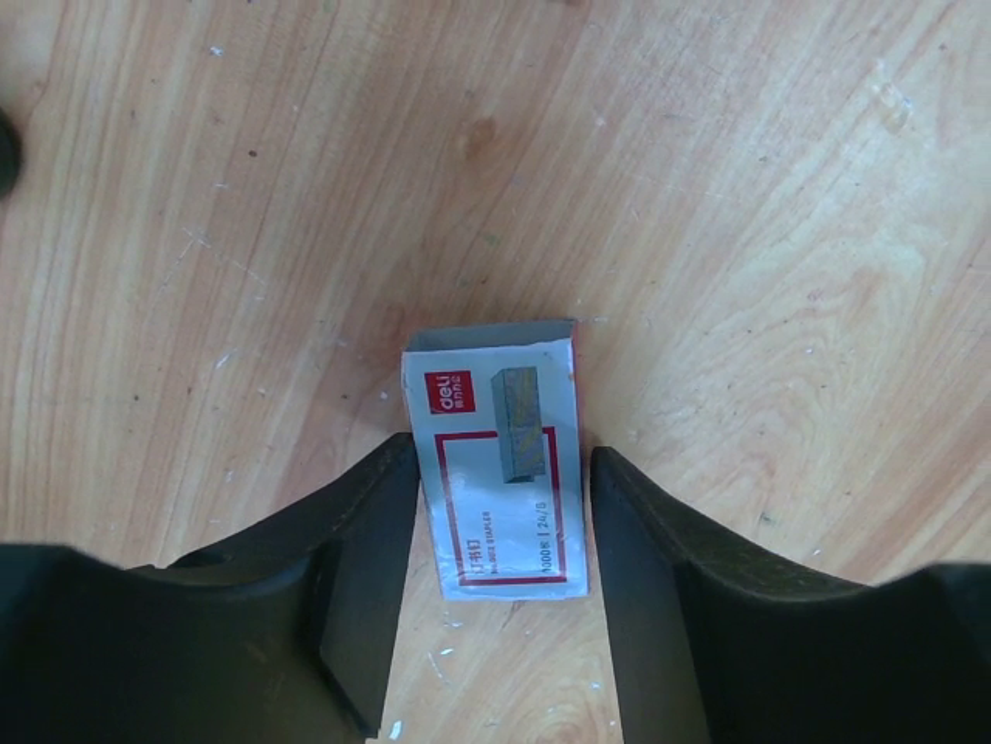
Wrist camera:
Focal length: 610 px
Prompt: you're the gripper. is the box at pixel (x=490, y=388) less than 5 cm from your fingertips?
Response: yes

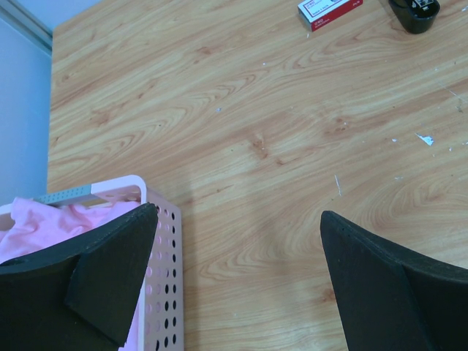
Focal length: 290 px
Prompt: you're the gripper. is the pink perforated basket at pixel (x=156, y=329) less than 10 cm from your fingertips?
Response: no

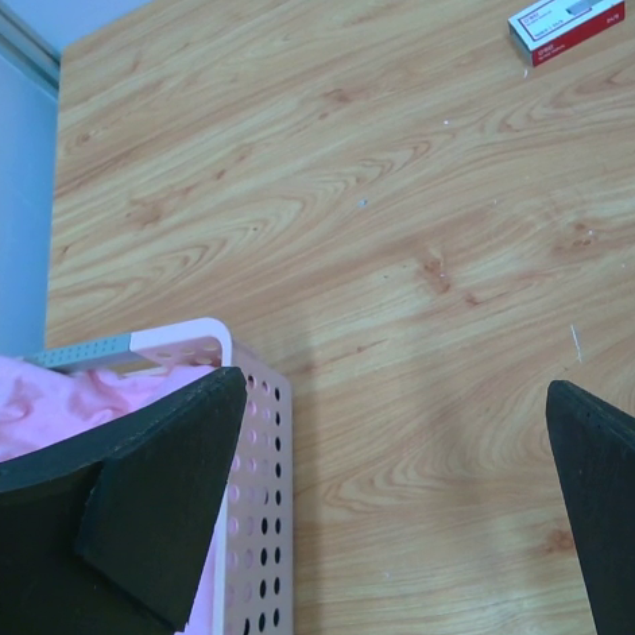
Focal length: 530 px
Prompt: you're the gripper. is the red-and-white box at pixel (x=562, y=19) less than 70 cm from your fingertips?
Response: yes

